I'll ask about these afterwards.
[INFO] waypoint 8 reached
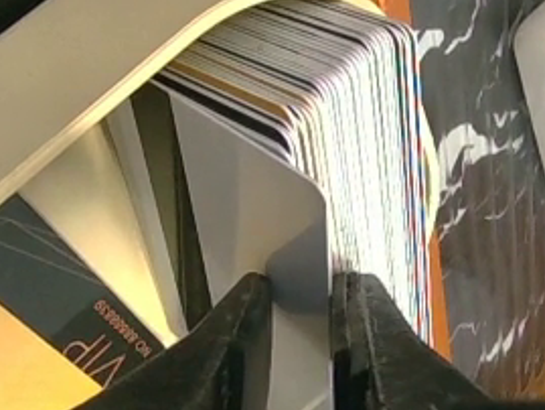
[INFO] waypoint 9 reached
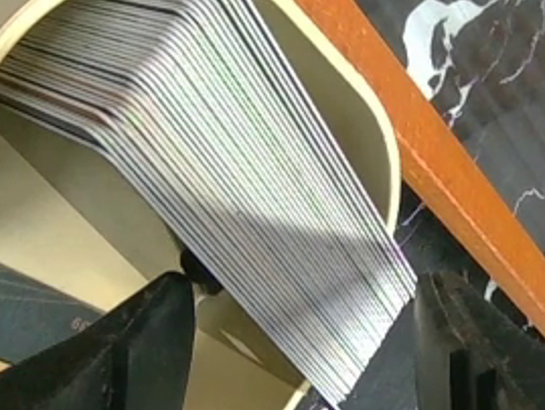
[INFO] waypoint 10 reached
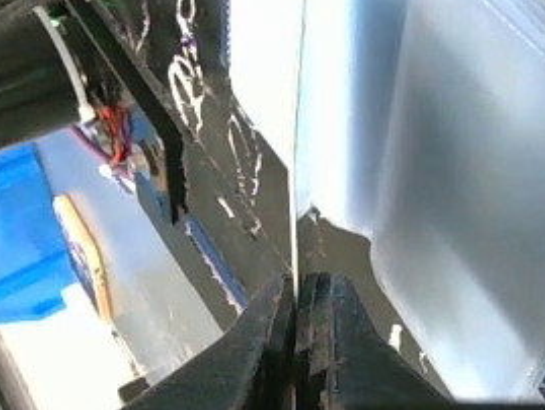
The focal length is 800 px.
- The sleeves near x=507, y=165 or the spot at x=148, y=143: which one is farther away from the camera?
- The spot at x=148, y=143
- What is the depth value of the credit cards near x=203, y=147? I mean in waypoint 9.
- Approx. 127 mm
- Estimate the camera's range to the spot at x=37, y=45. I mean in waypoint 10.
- Approx. 391 mm
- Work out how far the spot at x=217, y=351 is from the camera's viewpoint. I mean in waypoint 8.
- Approx. 104 mm
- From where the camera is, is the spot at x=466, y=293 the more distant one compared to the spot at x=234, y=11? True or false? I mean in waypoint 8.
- True
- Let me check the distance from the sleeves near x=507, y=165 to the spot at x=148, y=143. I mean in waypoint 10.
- Approx. 264 mm
